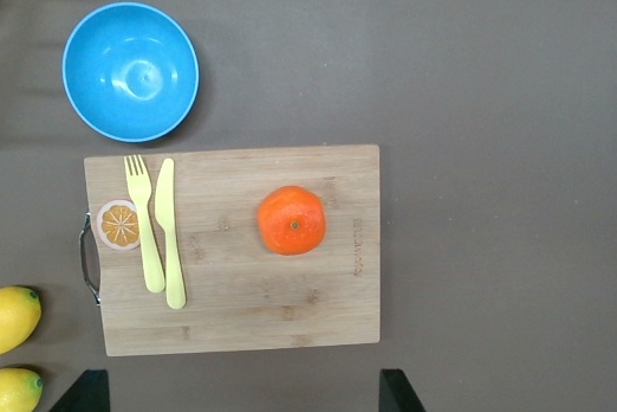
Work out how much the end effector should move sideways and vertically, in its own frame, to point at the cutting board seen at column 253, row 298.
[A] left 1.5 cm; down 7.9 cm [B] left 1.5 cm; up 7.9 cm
A
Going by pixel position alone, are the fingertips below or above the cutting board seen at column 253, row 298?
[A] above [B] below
B
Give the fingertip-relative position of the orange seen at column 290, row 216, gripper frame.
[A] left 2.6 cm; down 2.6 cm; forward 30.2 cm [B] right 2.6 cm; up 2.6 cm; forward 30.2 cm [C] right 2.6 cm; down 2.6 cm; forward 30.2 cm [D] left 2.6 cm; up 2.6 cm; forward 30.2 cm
B
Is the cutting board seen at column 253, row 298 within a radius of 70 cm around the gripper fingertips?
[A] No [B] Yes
B
